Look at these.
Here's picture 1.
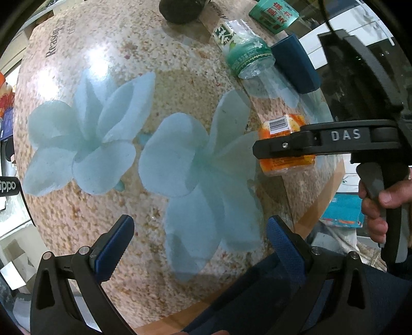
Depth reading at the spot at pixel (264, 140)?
About 5.5 inches
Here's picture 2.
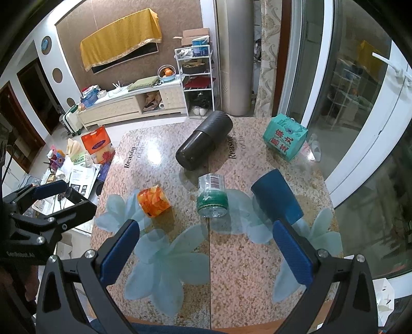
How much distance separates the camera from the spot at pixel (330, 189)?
About 27.1 inches
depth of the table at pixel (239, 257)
About 11.3 inches
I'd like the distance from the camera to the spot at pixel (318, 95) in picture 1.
About 12.0 inches
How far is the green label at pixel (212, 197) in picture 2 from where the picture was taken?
About 11.7 inches
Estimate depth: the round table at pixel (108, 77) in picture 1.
About 5.3 inches
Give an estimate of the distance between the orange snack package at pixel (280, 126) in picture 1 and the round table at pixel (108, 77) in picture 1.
About 7.9 inches
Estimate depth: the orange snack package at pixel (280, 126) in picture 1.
About 5.7 inches
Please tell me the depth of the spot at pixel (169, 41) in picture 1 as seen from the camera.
About 6.5 inches
